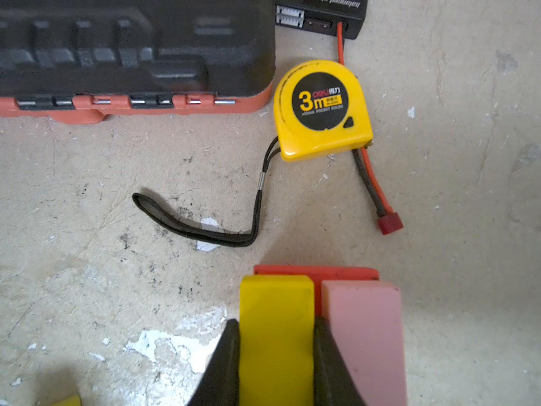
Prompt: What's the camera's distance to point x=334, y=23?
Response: 16.8 centimetres

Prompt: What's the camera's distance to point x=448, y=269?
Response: 15.3 centimetres

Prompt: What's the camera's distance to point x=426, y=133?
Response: 16.7 centimetres

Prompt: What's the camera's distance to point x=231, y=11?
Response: 11.3 centimetres

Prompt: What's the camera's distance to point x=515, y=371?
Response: 14.4 centimetres

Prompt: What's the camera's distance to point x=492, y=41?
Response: 18.0 centimetres

